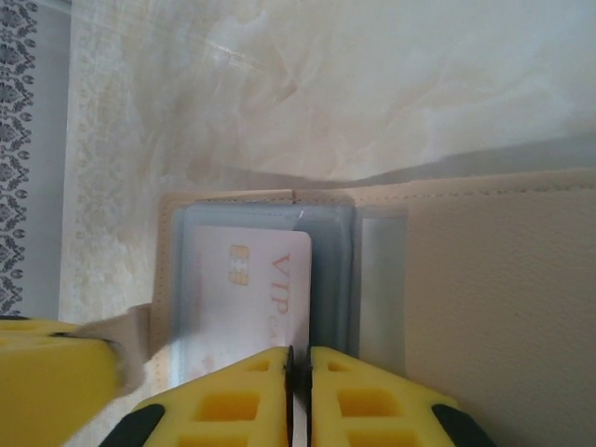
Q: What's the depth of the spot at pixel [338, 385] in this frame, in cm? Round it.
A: 7 cm or so.
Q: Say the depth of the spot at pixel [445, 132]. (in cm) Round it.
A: It's 8 cm away.
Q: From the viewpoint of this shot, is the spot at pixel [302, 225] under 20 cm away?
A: Yes.
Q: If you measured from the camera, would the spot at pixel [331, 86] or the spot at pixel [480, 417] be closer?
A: It's the spot at pixel [480, 417].
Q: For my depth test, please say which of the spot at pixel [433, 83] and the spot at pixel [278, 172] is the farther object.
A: Probably the spot at pixel [278, 172].
